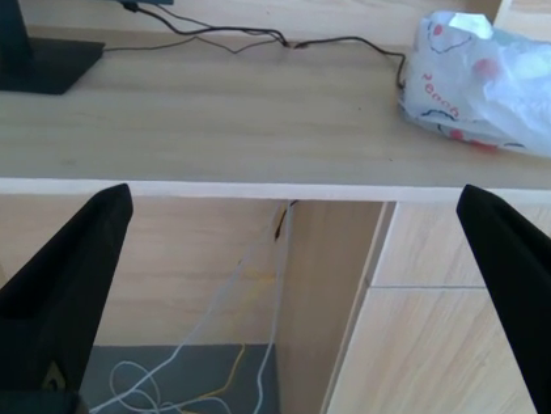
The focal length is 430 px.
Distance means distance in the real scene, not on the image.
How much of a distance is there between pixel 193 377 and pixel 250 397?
0.593 ft

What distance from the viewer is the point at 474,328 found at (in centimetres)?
60.4

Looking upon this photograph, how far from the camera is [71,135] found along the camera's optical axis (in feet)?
1.541

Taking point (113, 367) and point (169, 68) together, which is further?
point (113, 367)

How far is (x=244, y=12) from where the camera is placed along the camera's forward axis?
30.76 inches

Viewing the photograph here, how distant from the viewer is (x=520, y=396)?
2.388 feet

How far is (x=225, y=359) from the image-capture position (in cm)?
131.4

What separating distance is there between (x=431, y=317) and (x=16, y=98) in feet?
1.980

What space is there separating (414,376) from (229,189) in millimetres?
455

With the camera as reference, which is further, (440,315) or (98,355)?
(98,355)

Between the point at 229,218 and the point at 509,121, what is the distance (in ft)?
2.394

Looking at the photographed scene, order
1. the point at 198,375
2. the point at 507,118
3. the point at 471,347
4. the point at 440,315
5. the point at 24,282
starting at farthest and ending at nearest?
1. the point at 198,375
2. the point at 471,347
3. the point at 440,315
4. the point at 507,118
5. the point at 24,282

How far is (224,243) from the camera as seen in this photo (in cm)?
111.0

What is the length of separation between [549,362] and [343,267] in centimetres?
52.9

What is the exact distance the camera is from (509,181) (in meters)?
0.466

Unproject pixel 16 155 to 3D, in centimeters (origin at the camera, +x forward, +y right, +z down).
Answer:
(43.0, -25.8, -5.1)

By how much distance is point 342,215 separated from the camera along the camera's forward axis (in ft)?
2.061

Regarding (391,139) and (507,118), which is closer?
(507,118)

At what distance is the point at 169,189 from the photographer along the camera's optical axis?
414mm

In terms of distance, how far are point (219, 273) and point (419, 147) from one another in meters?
0.782

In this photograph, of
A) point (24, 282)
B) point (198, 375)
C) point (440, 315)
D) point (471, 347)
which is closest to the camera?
point (24, 282)

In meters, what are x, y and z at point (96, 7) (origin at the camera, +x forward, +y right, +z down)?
(0.753, -0.309, -0.345)

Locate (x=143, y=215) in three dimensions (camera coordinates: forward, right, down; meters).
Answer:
(1.031, -0.312, 0.023)
